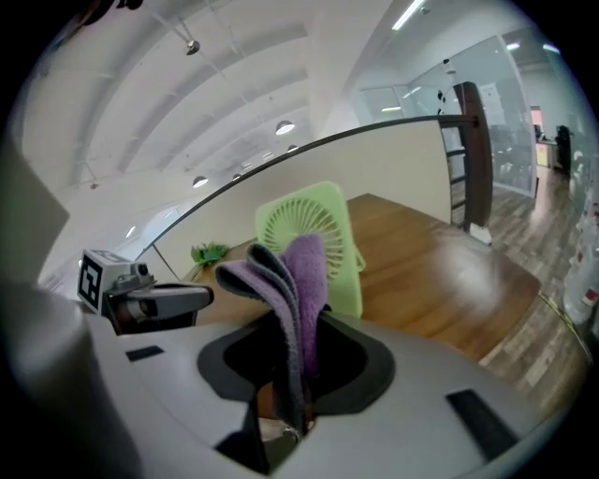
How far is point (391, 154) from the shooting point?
0.50 meters

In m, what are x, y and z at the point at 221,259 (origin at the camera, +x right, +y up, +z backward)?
(-0.366, -0.087, -0.592)

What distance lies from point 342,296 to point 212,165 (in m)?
6.43

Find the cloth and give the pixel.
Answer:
(292, 280)

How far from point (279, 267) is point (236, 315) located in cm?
22.6

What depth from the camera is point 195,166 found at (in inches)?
163.83

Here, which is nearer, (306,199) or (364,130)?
(306,199)

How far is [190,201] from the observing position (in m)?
4.71

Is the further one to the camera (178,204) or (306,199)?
(178,204)

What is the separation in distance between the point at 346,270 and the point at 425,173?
0.77m

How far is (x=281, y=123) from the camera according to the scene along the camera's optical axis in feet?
9.54

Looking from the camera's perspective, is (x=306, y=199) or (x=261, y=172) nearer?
(x=306, y=199)

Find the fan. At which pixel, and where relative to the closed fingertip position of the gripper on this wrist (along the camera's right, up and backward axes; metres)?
[343,267], offset (0.049, 0.027, -0.028)

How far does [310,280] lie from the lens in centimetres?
9.6

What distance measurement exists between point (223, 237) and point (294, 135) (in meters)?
5.91

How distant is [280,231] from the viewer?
0.521 feet

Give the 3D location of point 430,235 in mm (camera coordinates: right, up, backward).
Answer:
(240, 10, -207)

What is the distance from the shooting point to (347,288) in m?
0.13

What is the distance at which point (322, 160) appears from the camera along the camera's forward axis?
0.52 m
